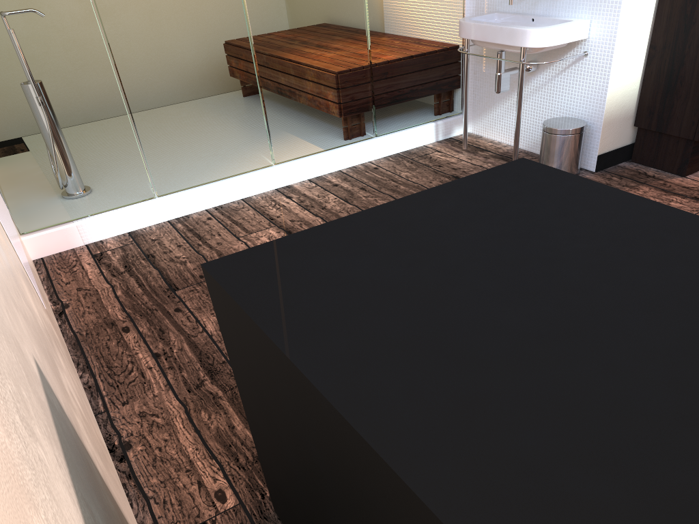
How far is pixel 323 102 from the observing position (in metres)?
3.41

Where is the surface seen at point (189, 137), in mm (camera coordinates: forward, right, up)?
(3090, -818, 760)

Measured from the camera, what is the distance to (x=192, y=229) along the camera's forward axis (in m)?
3.09

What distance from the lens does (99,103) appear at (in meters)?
2.80

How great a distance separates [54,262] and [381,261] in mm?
2362

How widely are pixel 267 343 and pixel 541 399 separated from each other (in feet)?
1.31

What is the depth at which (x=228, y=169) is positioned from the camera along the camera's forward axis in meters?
3.28

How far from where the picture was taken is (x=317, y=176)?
3572 mm

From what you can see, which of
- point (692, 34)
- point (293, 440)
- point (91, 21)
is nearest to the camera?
point (293, 440)

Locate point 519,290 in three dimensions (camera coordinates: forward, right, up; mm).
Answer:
(937, 264, -7)

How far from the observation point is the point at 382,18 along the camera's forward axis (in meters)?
3.37

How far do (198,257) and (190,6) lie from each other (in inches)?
46.3

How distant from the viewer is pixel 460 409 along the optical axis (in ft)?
2.41

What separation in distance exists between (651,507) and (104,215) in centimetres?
292

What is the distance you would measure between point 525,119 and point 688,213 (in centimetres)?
265

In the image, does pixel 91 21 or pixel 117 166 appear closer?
pixel 91 21

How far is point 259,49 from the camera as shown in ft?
10.1

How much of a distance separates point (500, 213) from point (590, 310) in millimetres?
351

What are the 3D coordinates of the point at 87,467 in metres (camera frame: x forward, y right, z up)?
(1.04, -0.45, -0.31)

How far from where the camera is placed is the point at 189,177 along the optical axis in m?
3.19

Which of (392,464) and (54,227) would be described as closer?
(392,464)

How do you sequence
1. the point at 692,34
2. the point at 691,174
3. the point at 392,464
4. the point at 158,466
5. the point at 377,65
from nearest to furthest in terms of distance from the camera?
the point at 392,464
the point at 158,466
the point at 692,34
the point at 691,174
the point at 377,65

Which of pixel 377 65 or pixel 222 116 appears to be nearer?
pixel 222 116
